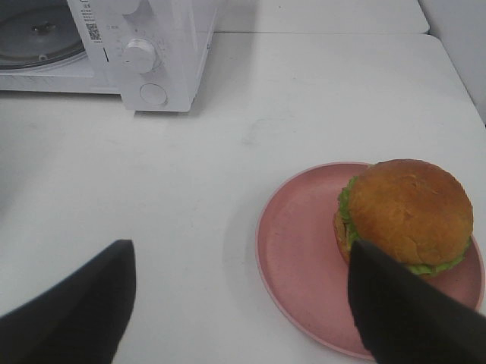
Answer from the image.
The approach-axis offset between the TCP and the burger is 168 millimetres.
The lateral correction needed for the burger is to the right.
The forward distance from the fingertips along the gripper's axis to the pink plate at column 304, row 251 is 227 millimetres.
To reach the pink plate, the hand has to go right.
